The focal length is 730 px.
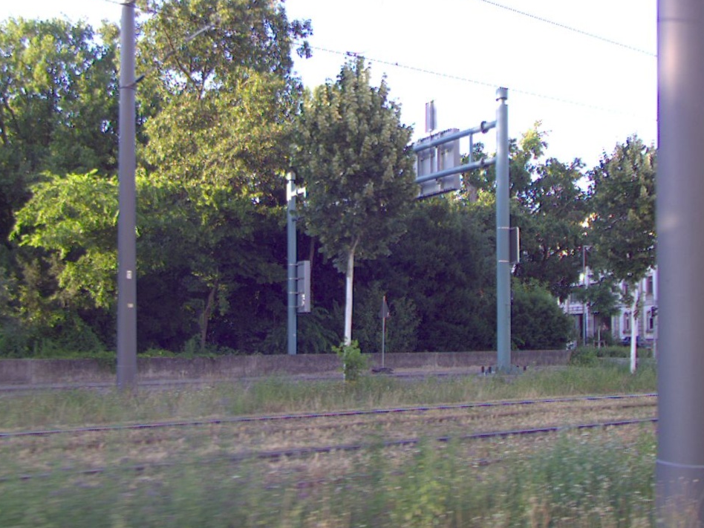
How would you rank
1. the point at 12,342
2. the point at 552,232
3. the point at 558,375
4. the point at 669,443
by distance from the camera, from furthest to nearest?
the point at 552,232 → the point at 12,342 → the point at 558,375 → the point at 669,443

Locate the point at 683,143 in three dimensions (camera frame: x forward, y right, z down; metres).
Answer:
(4.18, 1.79, -0.62)

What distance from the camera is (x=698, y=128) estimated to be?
4124 millimetres

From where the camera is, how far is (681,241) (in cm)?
411

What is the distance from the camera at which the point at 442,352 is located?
31.8 metres

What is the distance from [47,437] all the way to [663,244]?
7.03 metres

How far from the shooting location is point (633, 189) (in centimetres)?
2245

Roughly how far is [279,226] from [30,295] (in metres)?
11.6

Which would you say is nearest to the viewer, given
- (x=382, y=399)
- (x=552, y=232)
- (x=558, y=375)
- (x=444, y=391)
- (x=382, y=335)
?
(x=382, y=399)

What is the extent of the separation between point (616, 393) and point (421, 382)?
12.7 feet

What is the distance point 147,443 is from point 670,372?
19.0 ft

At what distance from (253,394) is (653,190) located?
977 centimetres

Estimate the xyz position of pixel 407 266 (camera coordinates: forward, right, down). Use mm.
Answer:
(34874, 2566, 143)

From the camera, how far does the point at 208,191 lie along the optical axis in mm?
26117

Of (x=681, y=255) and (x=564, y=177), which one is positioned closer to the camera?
(x=681, y=255)

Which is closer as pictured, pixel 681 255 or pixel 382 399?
pixel 681 255

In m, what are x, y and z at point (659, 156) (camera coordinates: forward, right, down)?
(4.28, 1.71, -0.57)

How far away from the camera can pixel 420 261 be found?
110ft

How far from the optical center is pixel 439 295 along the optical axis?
3453 centimetres

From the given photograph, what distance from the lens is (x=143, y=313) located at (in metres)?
27.8

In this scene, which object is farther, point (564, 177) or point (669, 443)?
point (564, 177)

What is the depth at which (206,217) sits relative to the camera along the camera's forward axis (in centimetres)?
2700

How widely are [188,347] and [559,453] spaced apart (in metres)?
22.0
